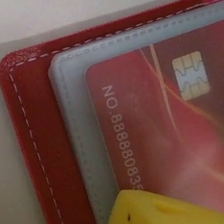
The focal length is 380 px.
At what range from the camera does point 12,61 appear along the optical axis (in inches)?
3.32

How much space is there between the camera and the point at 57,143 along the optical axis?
0.292 ft

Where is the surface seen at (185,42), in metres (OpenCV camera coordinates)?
(0.018, -0.017, 0.096)

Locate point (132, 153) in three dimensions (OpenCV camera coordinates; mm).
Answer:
(4, 9, 91)

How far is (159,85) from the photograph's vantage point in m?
0.093

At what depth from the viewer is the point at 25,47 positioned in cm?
8.7

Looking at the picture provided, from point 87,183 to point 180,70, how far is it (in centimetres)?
3.5

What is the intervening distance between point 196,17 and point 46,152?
5.0 centimetres

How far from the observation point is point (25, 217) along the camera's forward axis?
3.62 inches

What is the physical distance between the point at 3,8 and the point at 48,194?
0.148ft

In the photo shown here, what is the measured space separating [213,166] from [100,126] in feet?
0.101

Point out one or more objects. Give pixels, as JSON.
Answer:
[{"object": "clear sleeve", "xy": [76, 79]}]

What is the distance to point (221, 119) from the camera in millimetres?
100

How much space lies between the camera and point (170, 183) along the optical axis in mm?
96

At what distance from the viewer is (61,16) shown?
0.089 metres
